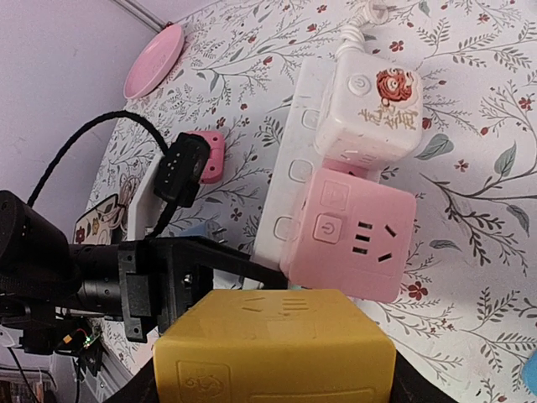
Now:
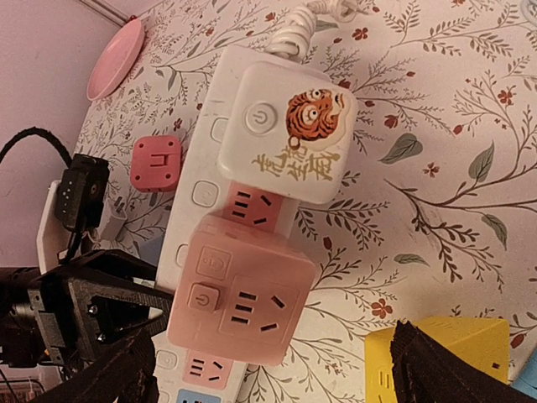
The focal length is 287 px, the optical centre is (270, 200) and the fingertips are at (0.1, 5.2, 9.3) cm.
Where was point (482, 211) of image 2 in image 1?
[507, 202]
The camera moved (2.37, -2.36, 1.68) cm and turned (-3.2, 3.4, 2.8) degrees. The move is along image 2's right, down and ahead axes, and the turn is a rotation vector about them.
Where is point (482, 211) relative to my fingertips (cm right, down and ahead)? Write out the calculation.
Match in image 1: (507, 202)
Lens distortion: too large to triangulate
Estimated depth ≈ 15.4 cm
Right of the camera ≈ 14.1 cm
Down from the camera ≈ 0.8 cm
From the fingertips = (right, down, depth) − fingertips = (14.1, 0.8, 15.4) − (0.1, 5.2, 9.3) = (14.0, -4.4, 6.1) cm
Would closing now pinch that exact spot? no
